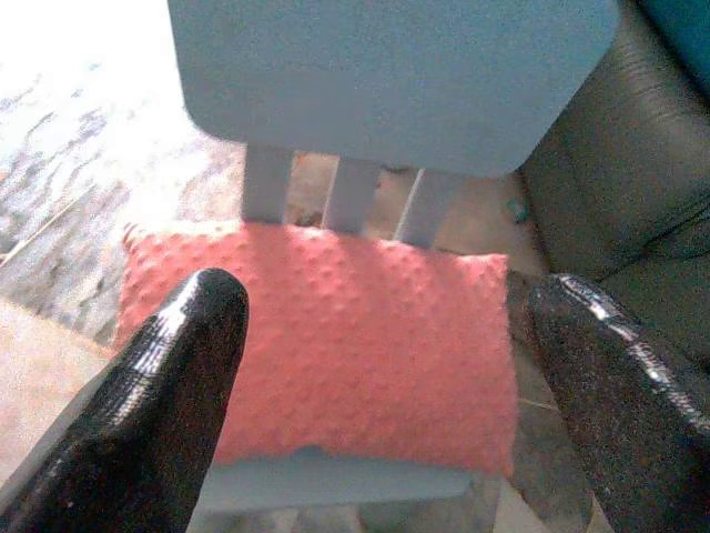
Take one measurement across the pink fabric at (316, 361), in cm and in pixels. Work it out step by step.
Physical size ≈ 21.5 cm
Edge pixels: (313, 444), (323, 230)
Size in pixels = √((323 − 313)² + (444 − 230)²) = 214 px
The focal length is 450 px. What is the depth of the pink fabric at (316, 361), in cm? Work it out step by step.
Distance from the camera = focal length × physical size ÷ size in pixels = 450 × 21.5 ÷ 214 = 45.2 cm
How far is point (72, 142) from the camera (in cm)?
93.0
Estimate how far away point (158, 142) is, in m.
0.985
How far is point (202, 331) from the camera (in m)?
0.074
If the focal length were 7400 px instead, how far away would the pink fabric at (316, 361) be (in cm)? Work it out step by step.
Distance from the camera = focal length × physical size ÷ size in pixels = 7400 × 21.5 ÷ 214 = 743.5 cm
